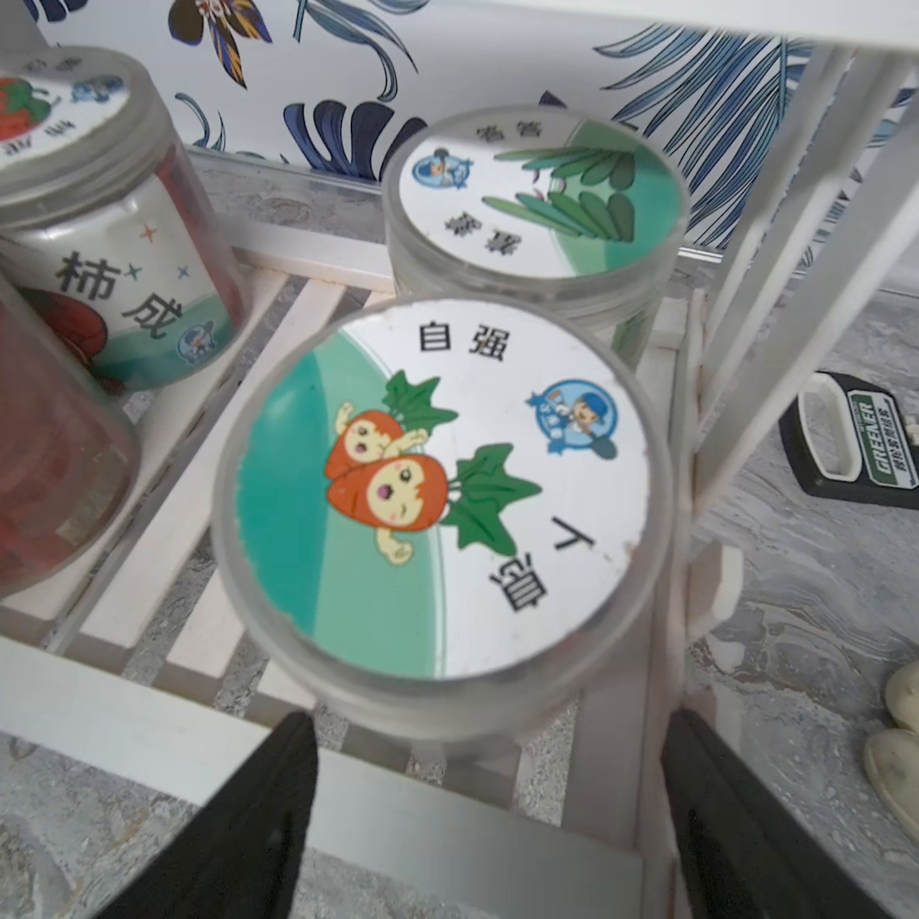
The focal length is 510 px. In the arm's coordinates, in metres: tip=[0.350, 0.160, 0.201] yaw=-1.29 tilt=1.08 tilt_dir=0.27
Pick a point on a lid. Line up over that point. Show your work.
Lid: pixel (444, 505)
Going straight down, the gripper lands at: (498, 742)
Offset right in the image ~ -0.011 m
Offset up in the image ~ 0.034 m
Image right, in the arm's axes = (cos(yaw), sin(yaw)) = (cos(-1.29), sin(-1.29)) = (0.277, -0.961)
Image up, in the arm's axes = (-sin(yaw), cos(yaw)) = (0.961, 0.277)
Move = offset right * image right + offset up * image up = -0.011 * (0.277, -0.961) + 0.034 * (0.961, 0.277) = (0.030, 0.020) m
New position = tip + move = (0.350, 0.160) + (0.030, 0.020) = (0.380, 0.180) m
Distance to move = sqrt(0.030**2 + 0.020**2) = 0.036 m
Lined up to begin with (within 0.02 m)? 0.036 >= 0.02, so no
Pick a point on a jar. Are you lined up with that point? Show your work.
Jar: pixel (36, 142)
Going straight down, the gripper lands at: (498, 742)
Offset right in the image ~ -0.136 m
Offset up in the image ~ 0.140 m
Image right, in the arm's axes = (cos(yaw), sin(yaw)) = (cos(-1.29), sin(-1.29)) = (0.277, -0.961)
Image up, in the arm's axes = (-sin(yaw), cos(yaw)) = (0.961, 0.277)
Move = offset right * image right + offset up * image up = -0.136 * (0.277, -0.961) + 0.140 * (0.961, 0.277) = (0.097, 0.169) m
New position = tip + move = (0.350, 0.160) + (0.097, 0.169) = (0.447, 0.329) m
Distance to move = sqrt(0.097**2 + 0.169**2) = 0.195 m
Lined up (within 0.02 m)? 0.195 >= 0.02, so no
